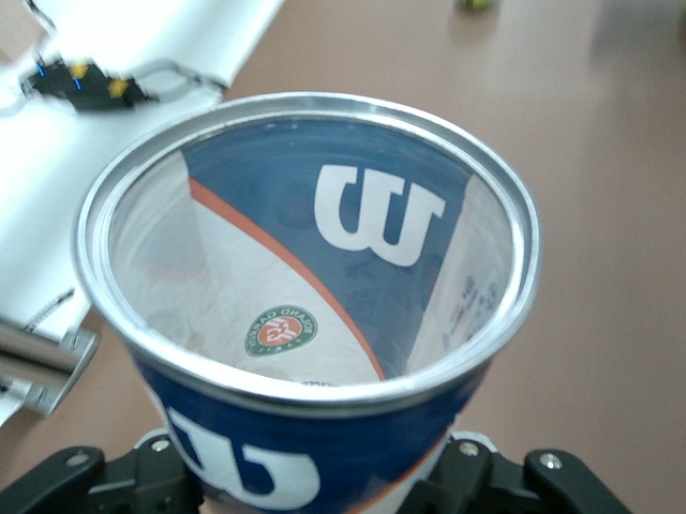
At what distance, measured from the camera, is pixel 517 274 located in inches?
3.16

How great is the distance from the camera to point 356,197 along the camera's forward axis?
123 millimetres

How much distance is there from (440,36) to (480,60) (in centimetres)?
7.7

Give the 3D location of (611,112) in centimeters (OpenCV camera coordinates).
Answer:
(28.2, -15.9, 43.8)

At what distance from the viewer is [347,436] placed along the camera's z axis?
6.0 cm

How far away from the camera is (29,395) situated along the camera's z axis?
40.9 cm

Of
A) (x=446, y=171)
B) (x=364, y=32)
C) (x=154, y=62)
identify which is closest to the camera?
(x=446, y=171)

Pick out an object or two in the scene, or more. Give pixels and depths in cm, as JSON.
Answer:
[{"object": "can", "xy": [311, 320], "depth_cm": 14.6}]

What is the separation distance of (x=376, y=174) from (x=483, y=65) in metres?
0.480

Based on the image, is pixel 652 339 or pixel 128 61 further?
pixel 128 61

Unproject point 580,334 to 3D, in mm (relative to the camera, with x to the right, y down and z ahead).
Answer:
(192, 60, 338)

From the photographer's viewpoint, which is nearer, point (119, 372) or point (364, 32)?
point (119, 372)

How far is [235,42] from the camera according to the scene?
2.194 ft

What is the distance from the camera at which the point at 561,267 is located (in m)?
0.369

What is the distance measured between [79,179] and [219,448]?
2.117 feet

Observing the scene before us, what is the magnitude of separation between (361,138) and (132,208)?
61mm

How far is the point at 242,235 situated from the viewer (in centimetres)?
12.6

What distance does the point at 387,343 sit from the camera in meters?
0.144
